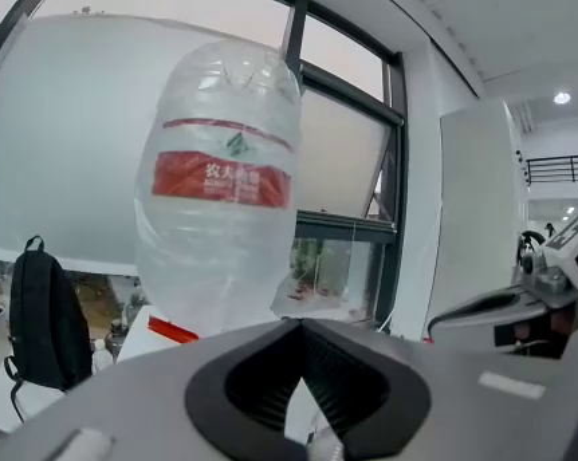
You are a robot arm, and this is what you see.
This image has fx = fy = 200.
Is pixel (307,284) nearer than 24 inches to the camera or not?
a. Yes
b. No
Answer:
b
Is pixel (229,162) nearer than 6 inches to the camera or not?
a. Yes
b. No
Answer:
b
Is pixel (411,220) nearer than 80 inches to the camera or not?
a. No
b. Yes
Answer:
b
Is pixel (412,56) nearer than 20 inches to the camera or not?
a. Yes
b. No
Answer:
b
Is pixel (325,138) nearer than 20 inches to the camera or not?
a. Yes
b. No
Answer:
b
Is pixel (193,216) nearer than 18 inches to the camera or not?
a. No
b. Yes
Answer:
b
